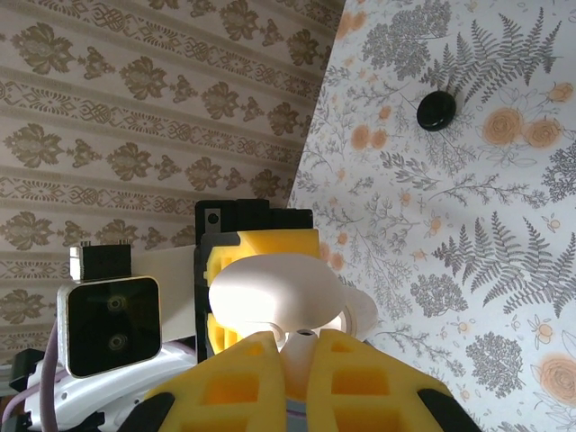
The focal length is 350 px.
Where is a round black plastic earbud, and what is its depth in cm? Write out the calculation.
Pixel: (436, 110)
Opposite edges: (436, 91), (436, 130)
Apparent size = 130 - 91 = 39 px
True size ≈ 4.8 cm
Distance from the camera = focal length * true size / apparent size = 350 * 4.8 / 39 = 43.1 cm
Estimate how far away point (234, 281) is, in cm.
11.9
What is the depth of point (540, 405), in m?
0.32
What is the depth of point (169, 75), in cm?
59.1
